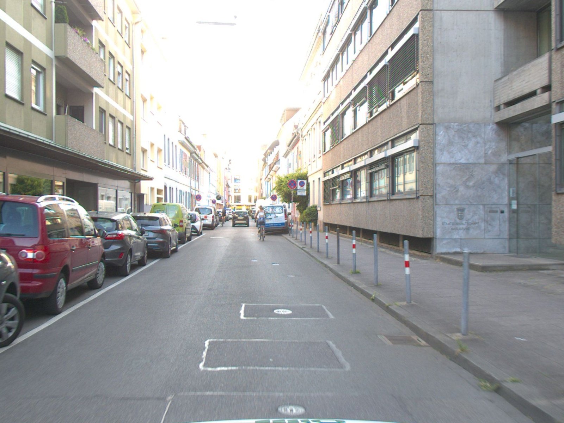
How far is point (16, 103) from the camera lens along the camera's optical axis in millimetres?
16125

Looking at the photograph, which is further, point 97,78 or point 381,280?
point 97,78

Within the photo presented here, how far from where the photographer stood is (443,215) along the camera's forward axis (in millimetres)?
15972

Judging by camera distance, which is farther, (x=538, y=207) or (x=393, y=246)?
(x=393, y=246)

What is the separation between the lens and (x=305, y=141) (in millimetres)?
49231

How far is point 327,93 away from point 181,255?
18.5 meters

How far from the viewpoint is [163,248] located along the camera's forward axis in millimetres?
18232

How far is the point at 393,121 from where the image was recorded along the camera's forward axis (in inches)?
758

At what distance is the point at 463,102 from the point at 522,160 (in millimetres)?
2242

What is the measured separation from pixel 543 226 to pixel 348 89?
1370cm

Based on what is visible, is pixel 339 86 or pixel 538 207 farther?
pixel 339 86

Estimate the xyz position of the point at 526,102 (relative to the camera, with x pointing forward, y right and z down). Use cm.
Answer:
(1437, 611, -261)

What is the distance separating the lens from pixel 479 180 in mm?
16017

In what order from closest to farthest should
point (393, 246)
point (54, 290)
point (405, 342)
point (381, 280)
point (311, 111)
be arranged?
point (405, 342)
point (54, 290)
point (381, 280)
point (393, 246)
point (311, 111)

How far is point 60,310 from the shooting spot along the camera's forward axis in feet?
27.9

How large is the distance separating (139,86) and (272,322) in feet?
90.8

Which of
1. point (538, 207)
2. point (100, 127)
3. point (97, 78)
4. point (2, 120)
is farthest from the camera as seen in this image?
point (100, 127)

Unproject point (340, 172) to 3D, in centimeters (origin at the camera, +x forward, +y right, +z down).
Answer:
(2990, 305, -197)

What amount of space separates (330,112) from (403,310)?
26271 mm

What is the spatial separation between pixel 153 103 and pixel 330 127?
13559 millimetres

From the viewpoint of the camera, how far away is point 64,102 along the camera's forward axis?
2396 cm

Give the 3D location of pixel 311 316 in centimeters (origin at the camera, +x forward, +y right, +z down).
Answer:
(858, 44, 151)

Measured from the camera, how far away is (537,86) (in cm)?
1378
